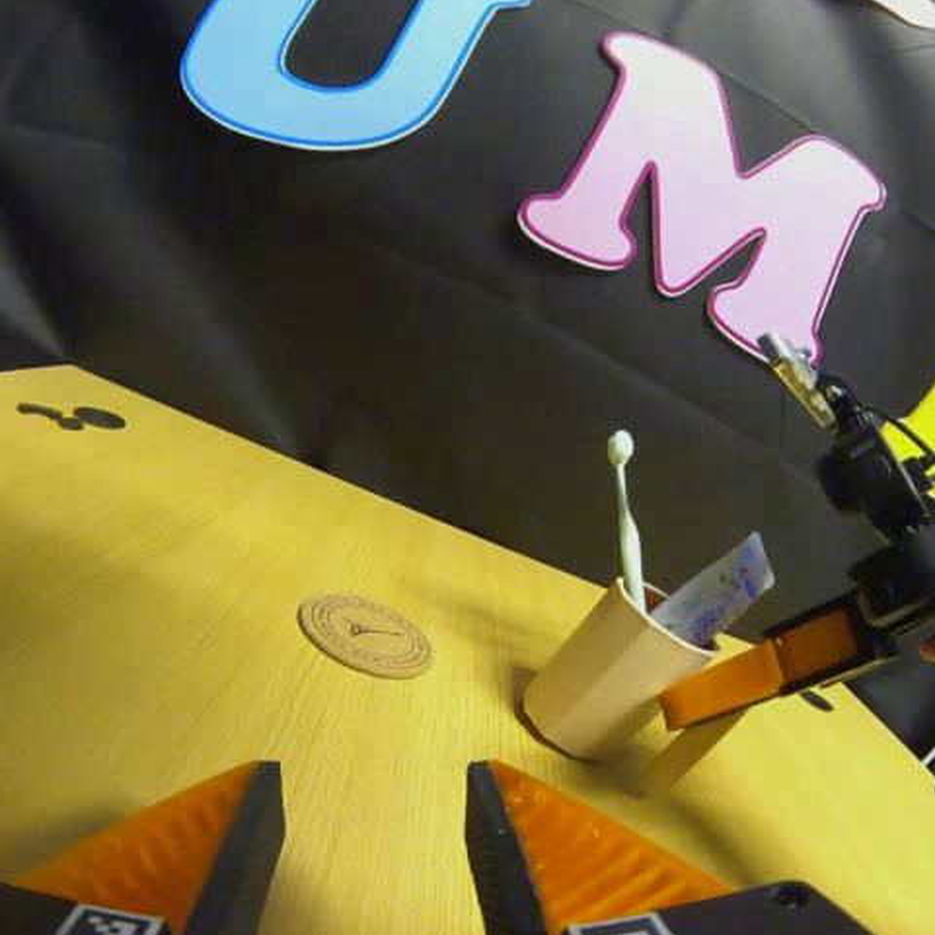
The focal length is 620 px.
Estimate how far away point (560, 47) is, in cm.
43.6
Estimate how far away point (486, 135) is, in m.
0.487
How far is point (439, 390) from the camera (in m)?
0.620
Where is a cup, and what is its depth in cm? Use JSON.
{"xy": [618, 661], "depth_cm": 32.5}
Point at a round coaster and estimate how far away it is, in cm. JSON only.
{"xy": [367, 637], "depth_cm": 40.0}
